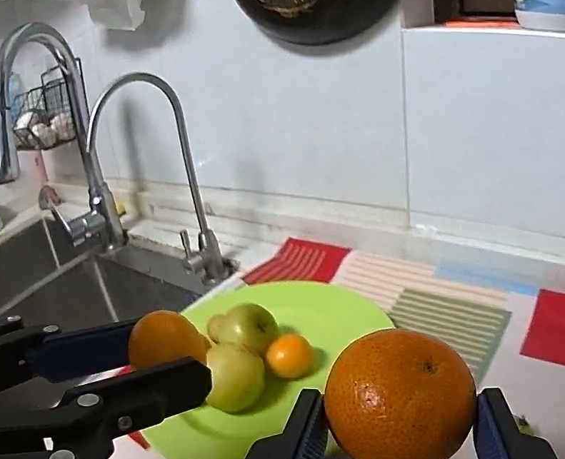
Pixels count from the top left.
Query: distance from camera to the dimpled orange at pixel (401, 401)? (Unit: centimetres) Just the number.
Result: 9.5
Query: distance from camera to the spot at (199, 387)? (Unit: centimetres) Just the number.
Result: 14.9
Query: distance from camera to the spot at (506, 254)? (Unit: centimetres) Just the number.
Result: 37.6
